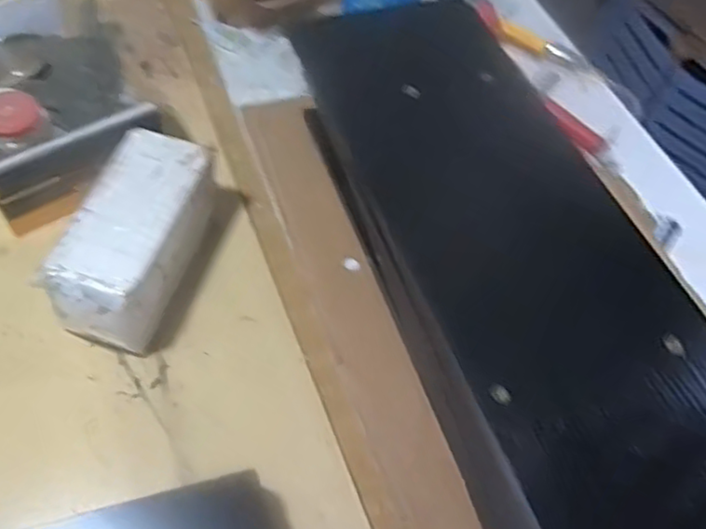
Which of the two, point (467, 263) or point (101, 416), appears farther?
point (467, 263)

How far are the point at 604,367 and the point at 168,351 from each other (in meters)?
0.429

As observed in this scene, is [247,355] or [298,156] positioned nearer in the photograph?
[247,355]

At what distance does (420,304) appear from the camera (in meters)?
0.756

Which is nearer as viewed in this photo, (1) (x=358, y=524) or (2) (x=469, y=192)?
(1) (x=358, y=524)

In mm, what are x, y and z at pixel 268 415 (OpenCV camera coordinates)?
(-85, 153, 654)

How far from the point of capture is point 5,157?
0.677 metres

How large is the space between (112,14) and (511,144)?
622 millimetres

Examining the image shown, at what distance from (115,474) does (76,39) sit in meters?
0.582

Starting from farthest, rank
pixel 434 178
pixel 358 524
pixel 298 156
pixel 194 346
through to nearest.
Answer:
1. pixel 298 156
2. pixel 434 178
3. pixel 194 346
4. pixel 358 524

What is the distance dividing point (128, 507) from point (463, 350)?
378 millimetres

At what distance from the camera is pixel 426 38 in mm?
758

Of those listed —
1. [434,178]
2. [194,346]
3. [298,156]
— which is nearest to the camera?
[194,346]

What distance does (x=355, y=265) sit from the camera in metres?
0.798

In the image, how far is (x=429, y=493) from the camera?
0.634 metres

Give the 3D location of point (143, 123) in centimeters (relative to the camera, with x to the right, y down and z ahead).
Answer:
(-24.0, -16.1, 74.4)

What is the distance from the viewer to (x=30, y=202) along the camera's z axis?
0.719 m

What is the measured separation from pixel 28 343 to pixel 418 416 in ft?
1.371

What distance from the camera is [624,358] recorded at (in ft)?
2.065

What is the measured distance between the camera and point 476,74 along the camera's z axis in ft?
2.431

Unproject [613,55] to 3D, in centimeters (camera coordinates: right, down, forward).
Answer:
(63.5, -51.2, 175.4)

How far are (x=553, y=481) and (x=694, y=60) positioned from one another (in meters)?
1.418

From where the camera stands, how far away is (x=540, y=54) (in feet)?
3.478
